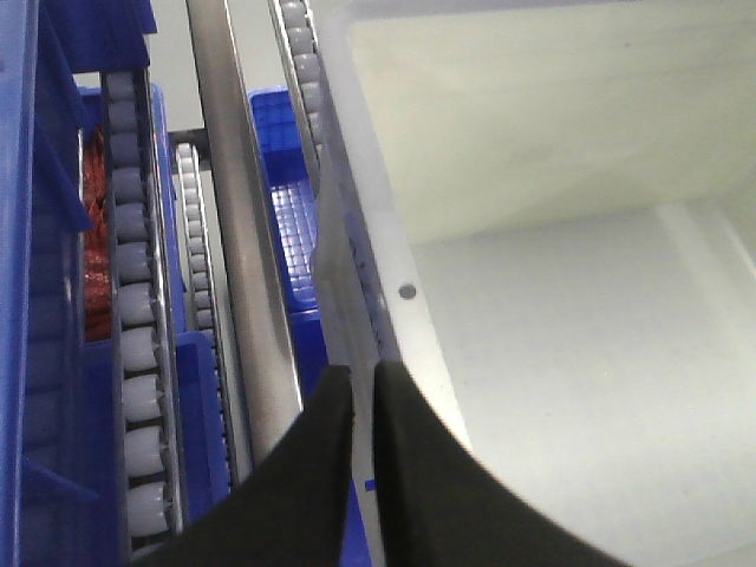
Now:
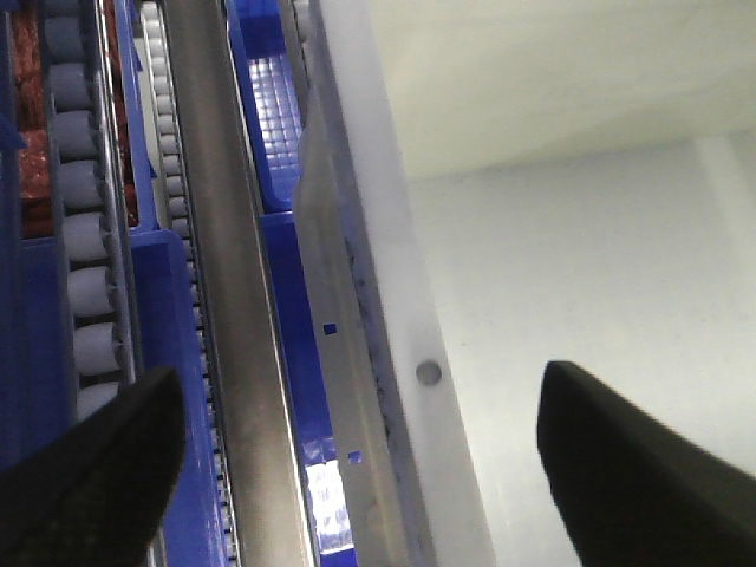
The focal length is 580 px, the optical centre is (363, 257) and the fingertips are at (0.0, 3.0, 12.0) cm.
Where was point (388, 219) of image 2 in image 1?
[376, 197]
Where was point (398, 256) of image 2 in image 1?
[383, 219]
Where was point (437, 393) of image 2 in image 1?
[413, 303]
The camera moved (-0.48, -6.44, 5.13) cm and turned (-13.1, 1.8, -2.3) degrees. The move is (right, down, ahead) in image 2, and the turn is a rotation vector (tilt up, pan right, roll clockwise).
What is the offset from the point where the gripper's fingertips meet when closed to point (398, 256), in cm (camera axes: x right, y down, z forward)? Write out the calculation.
Same point in image 1: (383, 219)
Lens distortion: small
Corrected for the turn = (383, 219) rotated by (13.1, -1.8, 2.3) degrees = (369, 82)
Shift in y = 82 - 256 = -174 px
Pixels from centre = 82 - 257 = -175 px
Depth = (focal length * move down - pixels from centre * move ahead) / shift = (580 * (-6.44) - (-175) * 5.13) / (-174) = (-3735.2 - (-897.75)) / (-174) = -2837.45 / (-174) = 16.3 cm
Right of the camera = (x - centre x) * depth / focal length = (398 - 363) * 16.3 / 580 = 1.0 cm
Down from the camera = (y - centre y) * depth / focal length = (256 - 257) * 16.3 / 580 = 0.0 cm
Offset = (right, down, depth) - fingertips = (1.0, 0.0, 16.3) - (0.0, 3.0, 12.0) = (1.0, -3.0, 4.3) cm
Is that point where the fingertips would close? no
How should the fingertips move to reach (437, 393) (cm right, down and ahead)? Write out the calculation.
Same point in image 1: (413, 303)
Lens distortion: small
Corrected for the turn = (413, 303) rotated by (13.1, -1.8, 2.3) degrees = (396, 171)
Shift in y = 171 - 393 = -222 px
Pixels from centre = 171 - 257 = -86 px
Depth = (focal length * move down - pixels from centre * move ahead) / shift = (580 * (-6.44) - (-86) * 5.13) / (-222) = (-3735.2 - (-441.18)) / (-222) = -3294.02 / (-222) = 14.8 cm
Right of the camera = (x - centre x) * depth / focal length = (437 - 363) * 14.8 / 580 = 1.9 cm
Down from the camera = (y - centre y) * depth / focal length = (393 - 257) * 14.8 / 580 = 3.5 cm
Offset = (right, down, depth) - fingertips = (1.9, 3.5, 14.8) - (0.0, 3.0, 12.0) = (1.9, 0.5, 2.8) cm
Is that point where the fingertips would close? no
